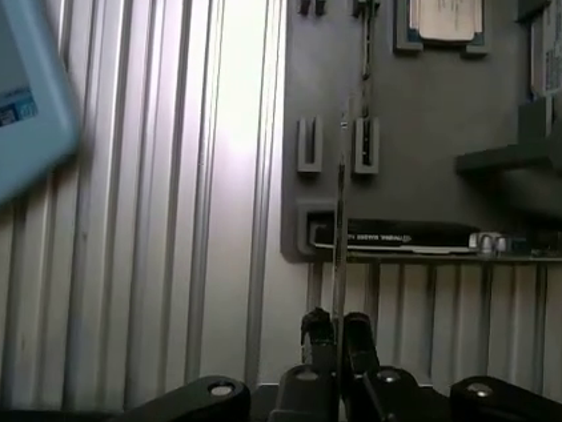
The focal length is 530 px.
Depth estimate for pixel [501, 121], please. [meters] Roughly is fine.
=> 0.35 meters
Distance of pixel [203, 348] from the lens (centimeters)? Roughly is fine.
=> 35 centimeters
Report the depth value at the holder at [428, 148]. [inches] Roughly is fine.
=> 14 inches
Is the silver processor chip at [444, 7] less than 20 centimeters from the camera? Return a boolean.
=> false
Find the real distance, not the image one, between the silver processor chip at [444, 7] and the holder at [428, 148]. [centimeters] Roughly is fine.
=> 9 centimeters
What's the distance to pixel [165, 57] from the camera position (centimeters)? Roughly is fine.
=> 35 centimeters
